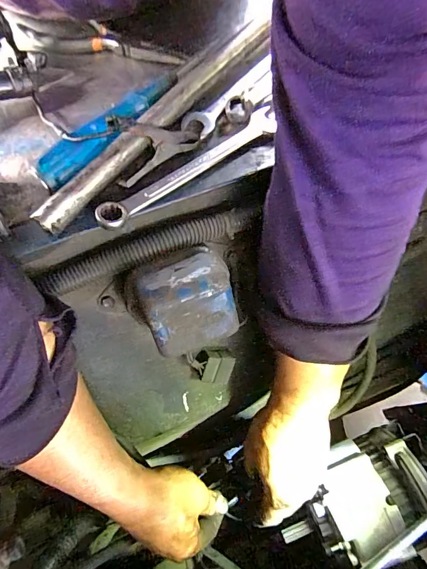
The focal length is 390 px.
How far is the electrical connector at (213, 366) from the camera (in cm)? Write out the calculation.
Edge pixels: (185, 360), (235, 360)
True size ~ 4.9 cm
Apparent size = 235 - 185 = 50 px
Depth = focal length * true size / apparent size = 390 * 4.9 / 50 = 38.2 cm
